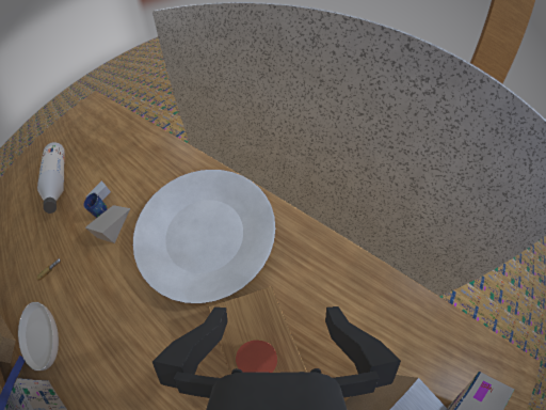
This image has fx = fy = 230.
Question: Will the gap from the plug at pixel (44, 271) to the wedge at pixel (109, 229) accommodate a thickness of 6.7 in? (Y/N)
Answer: N

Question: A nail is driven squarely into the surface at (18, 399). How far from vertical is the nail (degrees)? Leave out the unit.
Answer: 0

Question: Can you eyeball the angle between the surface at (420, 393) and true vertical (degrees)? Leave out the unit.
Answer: 90

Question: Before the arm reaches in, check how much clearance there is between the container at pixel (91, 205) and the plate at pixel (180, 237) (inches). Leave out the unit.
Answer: 3.7

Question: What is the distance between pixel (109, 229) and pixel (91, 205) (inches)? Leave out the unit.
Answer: 3.4

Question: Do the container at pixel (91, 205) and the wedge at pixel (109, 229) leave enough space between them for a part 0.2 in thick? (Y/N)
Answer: Y

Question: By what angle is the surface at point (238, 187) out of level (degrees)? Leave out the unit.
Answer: 30

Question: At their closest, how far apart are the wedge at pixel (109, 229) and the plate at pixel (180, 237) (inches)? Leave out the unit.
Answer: 1.8

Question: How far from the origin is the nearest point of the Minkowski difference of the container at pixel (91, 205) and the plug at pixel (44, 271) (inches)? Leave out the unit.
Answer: 4.0

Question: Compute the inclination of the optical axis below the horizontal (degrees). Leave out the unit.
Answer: 56

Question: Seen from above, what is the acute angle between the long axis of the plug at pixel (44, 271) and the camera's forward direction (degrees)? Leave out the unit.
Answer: 51

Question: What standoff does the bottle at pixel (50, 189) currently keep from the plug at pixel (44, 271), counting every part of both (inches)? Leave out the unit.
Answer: 4.1

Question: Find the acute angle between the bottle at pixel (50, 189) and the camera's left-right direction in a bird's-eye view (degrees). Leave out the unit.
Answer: 52

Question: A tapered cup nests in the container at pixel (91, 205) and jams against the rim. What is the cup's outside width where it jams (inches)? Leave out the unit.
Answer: 1.2

